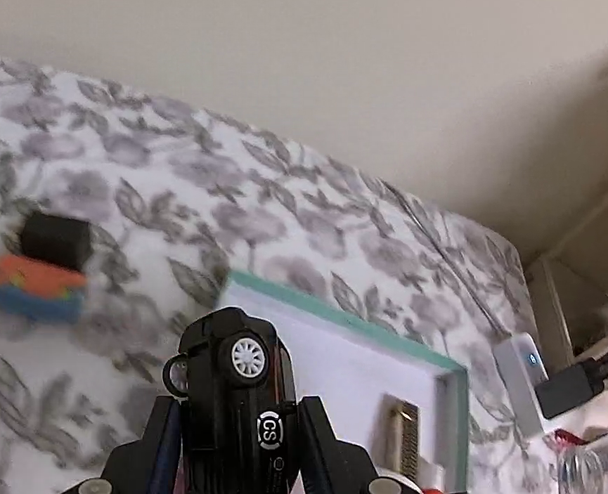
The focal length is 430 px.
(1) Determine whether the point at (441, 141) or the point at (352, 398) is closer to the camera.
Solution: point at (352, 398)
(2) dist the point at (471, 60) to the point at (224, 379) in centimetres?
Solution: 50
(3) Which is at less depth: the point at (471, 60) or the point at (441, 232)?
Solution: point at (471, 60)
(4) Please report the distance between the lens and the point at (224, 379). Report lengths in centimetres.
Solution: 10
